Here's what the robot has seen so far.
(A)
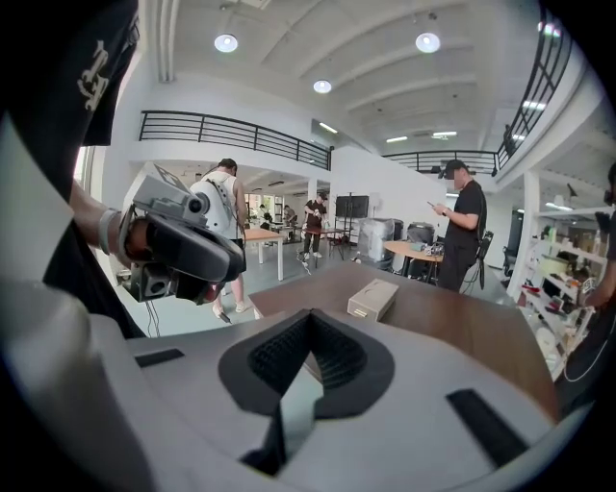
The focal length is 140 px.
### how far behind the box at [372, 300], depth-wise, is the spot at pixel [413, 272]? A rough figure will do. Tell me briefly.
Looks like 6 ft.

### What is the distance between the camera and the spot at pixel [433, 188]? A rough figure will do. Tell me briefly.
Estimated at 9 ft.

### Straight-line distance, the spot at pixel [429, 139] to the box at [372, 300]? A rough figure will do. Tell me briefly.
Roughly 30 ft.

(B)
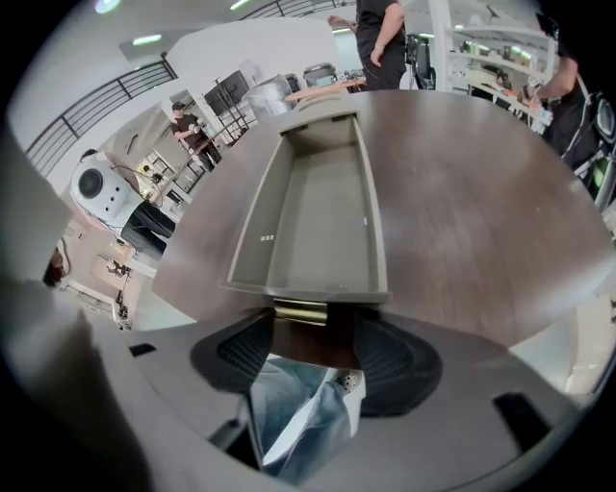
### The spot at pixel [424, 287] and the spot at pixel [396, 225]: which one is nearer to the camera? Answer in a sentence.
It looks like the spot at pixel [424, 287] is nearer.

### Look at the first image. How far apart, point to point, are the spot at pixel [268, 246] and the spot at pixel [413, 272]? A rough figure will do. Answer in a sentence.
That's roughly 13 ft.

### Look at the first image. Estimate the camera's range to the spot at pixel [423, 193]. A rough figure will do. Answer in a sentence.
It's roughly 10 ft from the lens.

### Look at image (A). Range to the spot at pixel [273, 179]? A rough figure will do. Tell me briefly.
About 18 ft from the camera.

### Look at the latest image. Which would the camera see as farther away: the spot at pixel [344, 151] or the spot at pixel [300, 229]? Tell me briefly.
Farther: the spot at pixel [344, 151]

